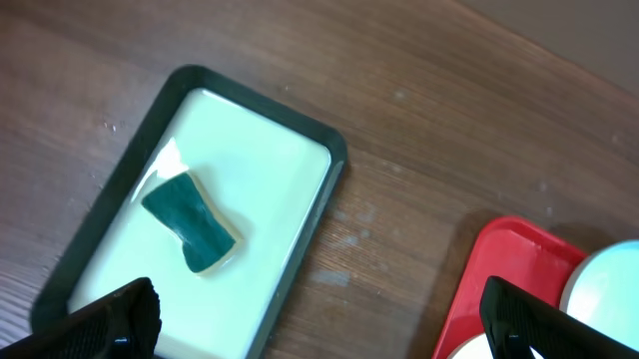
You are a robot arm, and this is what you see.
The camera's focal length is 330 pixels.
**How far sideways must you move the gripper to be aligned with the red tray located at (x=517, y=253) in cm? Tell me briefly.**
Best guess: 22.7 cm right.

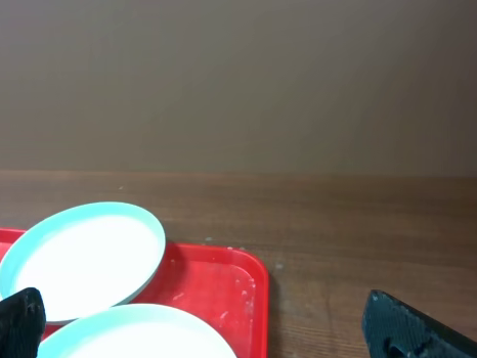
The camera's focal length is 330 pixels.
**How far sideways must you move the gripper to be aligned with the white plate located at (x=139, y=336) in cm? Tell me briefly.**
Best guess: 5.8 cm left.

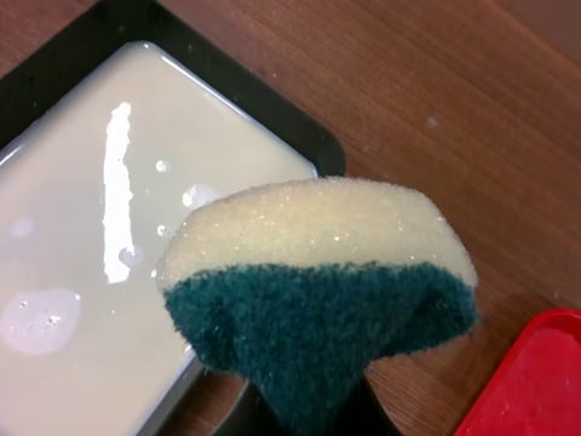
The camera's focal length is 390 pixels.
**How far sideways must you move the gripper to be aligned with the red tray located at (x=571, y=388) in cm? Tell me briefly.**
Best guess: 19.2 cm right.

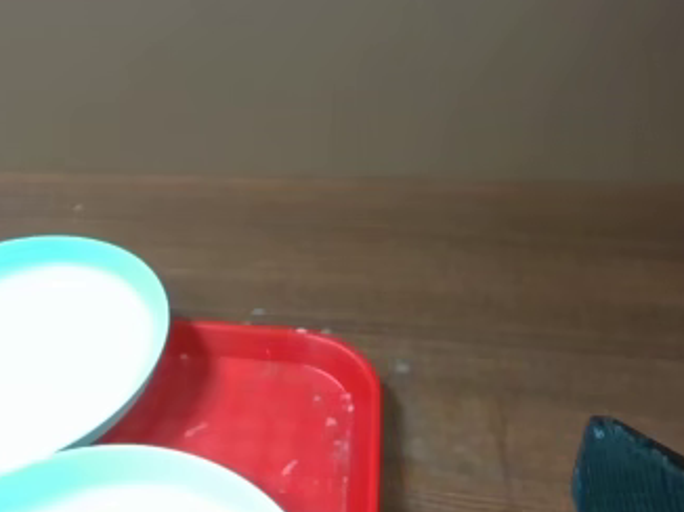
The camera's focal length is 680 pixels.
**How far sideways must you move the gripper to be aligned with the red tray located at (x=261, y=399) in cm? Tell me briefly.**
Best guess: 0.6 cm right.

